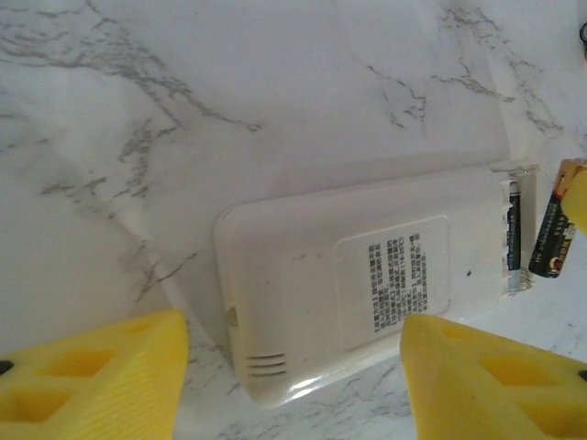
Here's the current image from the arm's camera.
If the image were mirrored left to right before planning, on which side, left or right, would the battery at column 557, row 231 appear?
left
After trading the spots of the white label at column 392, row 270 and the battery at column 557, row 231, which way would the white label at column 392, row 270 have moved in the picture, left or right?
right
